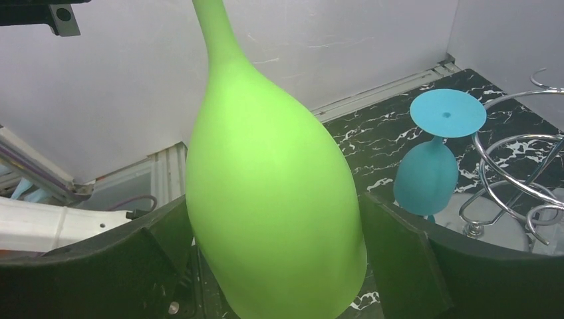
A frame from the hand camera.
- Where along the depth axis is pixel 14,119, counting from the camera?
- 22.1 inches.
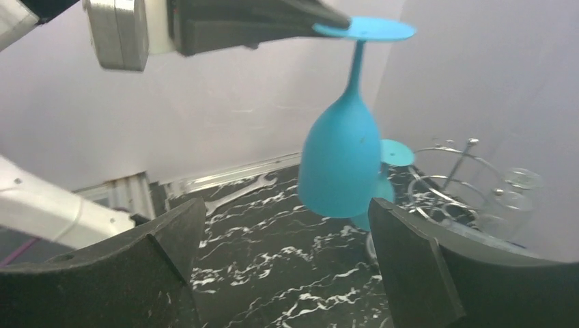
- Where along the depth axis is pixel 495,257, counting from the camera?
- 2.6 inches.
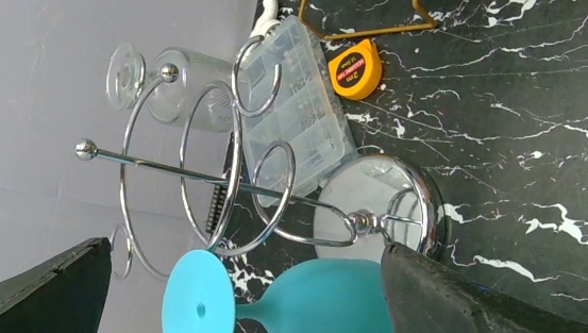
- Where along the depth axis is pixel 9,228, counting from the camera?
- 19.5 inches.
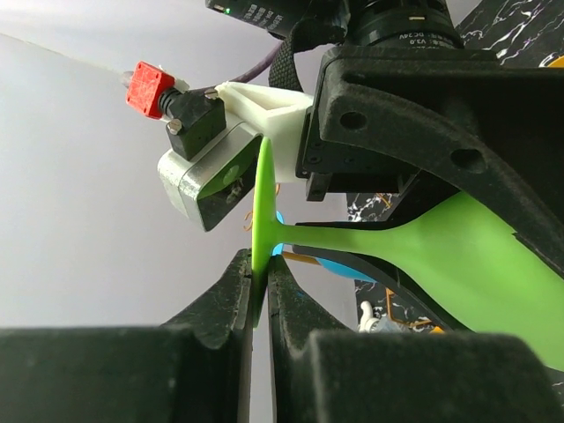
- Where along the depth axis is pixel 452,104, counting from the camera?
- 4.2 inches.
